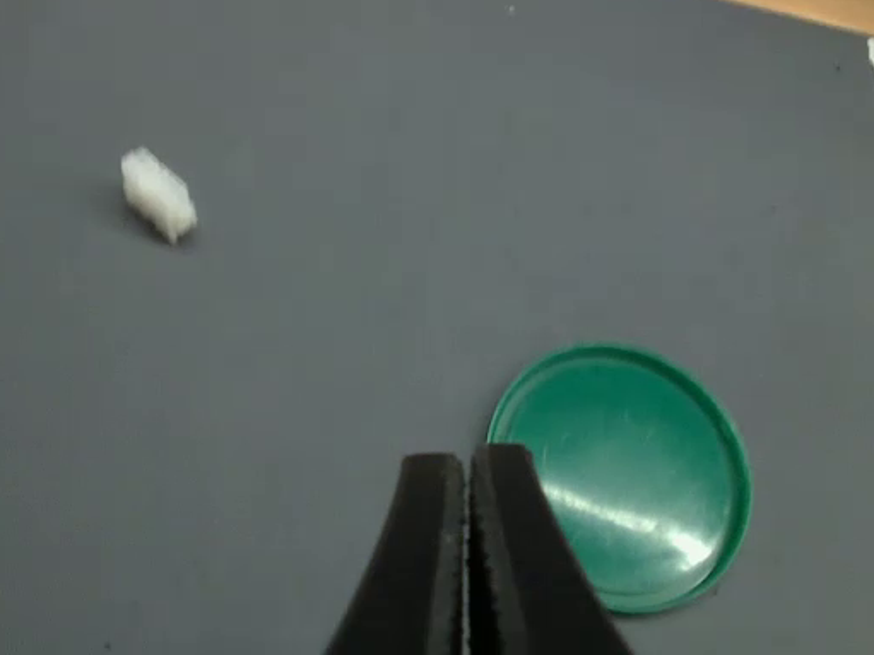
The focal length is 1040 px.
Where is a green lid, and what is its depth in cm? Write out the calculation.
Position in the image: (638, 454)
Edge pixels: (555, 354), (715, 580)
Apparent span = sqrt((715 - 555)**2 + (580 - 354)**2) = 277 px
Real span ~ 8.4 cm
Distance = focal length * real span / apparent span = 1040 * 8.4 / 277 = 31.5 cm
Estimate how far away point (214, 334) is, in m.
0.347
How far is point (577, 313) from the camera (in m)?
0.360
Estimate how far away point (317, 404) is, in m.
0.338
